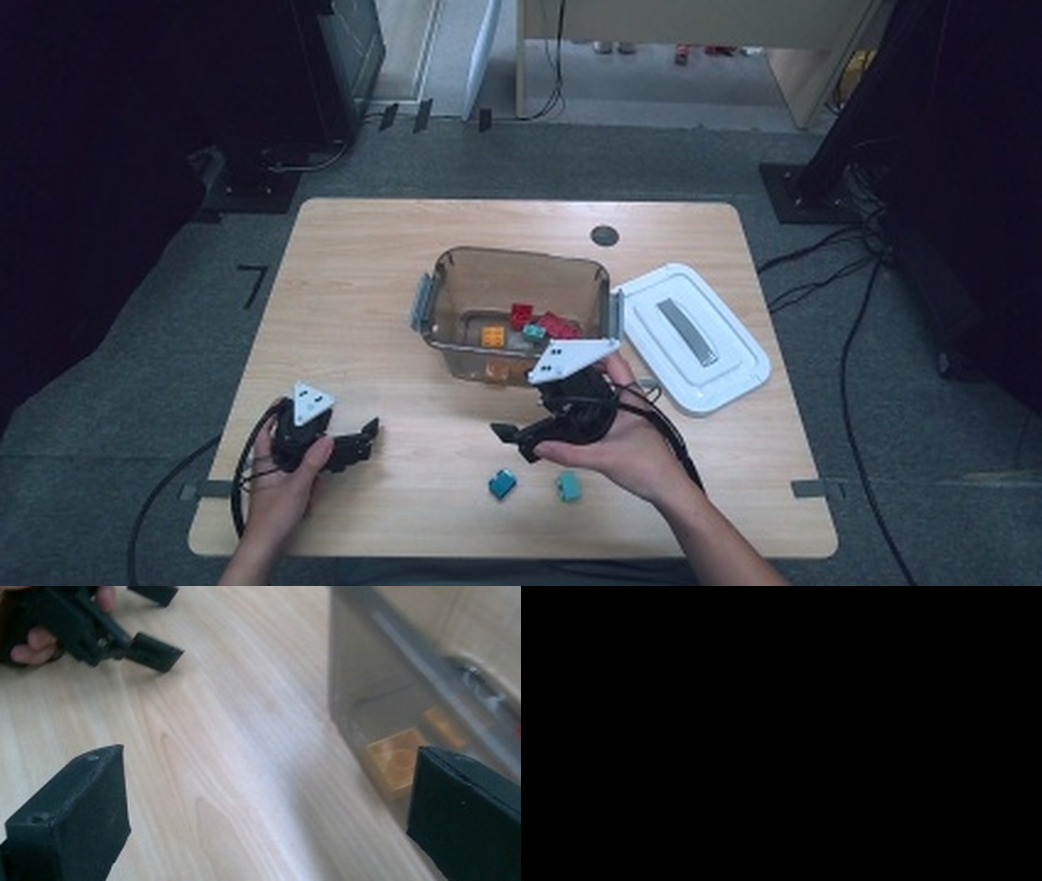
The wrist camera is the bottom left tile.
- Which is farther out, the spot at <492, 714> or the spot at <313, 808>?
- the spot at <313, 808>
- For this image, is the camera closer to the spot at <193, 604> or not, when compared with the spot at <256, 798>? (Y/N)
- N
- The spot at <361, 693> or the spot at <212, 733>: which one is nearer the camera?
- the spot at <361, 693>
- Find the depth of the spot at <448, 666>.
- 13.3cm
